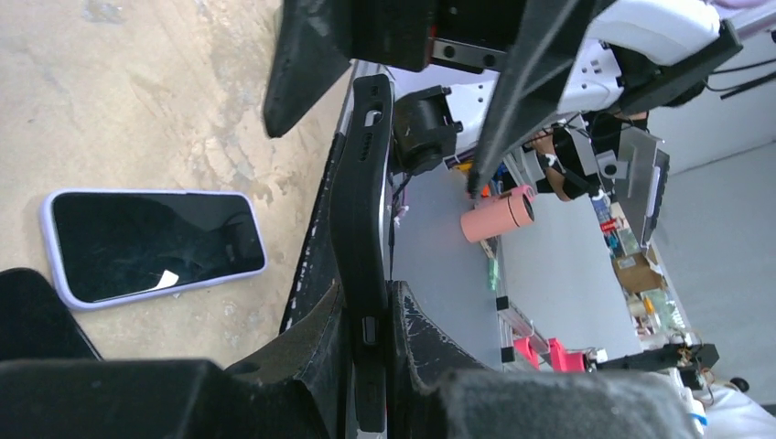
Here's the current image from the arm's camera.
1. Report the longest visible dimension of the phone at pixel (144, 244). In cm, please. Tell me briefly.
The overall length of the phone at pixel (144, 244) works out to 15.1cm.
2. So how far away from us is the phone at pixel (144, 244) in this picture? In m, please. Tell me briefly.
The z-distance from the camera to the phone at pixel (144, 244) is 0.262m.
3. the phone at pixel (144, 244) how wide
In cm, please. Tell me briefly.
The real-world width of the phone at pixel (144, 244) is close to 7.4cm.
